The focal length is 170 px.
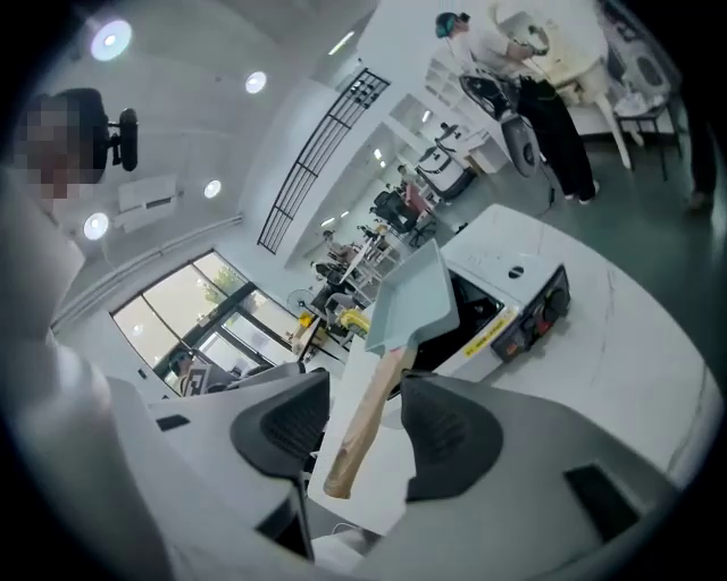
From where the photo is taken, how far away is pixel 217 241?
4236mm

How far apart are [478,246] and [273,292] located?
5396 mm

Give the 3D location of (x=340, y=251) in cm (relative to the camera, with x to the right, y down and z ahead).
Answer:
(-51.1, -71.7, 346.4)

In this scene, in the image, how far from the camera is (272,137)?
338.1cm

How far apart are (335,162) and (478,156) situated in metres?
3.146

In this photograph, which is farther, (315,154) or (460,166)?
(315,154)

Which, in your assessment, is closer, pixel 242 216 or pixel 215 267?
pixel 215 267

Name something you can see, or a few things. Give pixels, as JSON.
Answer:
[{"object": "handle", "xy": [365, 422]}]

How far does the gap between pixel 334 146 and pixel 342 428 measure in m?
4.879

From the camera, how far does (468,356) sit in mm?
179

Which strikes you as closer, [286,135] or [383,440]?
[383,440]

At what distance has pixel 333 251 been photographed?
3.449m

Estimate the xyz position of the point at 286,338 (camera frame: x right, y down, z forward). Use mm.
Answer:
(-2145, 1449, 4353)

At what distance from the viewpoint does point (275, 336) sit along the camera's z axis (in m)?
4.177

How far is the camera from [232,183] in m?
3.744

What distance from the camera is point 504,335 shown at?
6.30 inches

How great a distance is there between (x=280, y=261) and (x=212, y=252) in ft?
7.085

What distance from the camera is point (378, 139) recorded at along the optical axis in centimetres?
346.3
